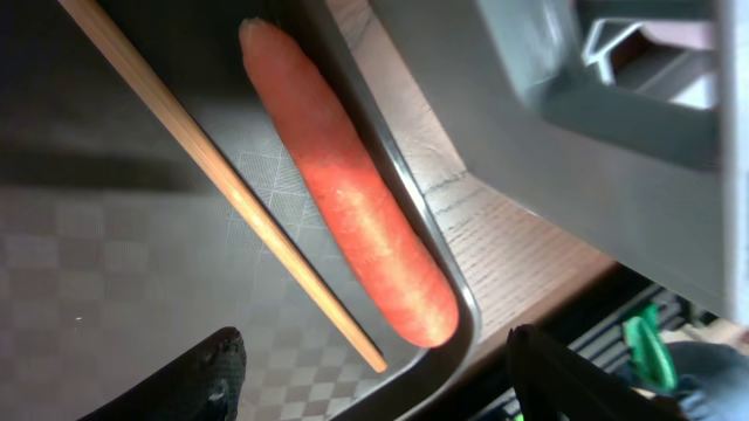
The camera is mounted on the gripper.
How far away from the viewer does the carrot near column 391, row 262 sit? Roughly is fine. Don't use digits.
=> one hundred thirty-four millimetres
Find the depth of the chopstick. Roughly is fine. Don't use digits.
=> ninety-six millimetres
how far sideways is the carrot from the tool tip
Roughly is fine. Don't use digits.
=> right by six millimetres
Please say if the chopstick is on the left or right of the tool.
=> left
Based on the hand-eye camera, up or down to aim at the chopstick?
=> up
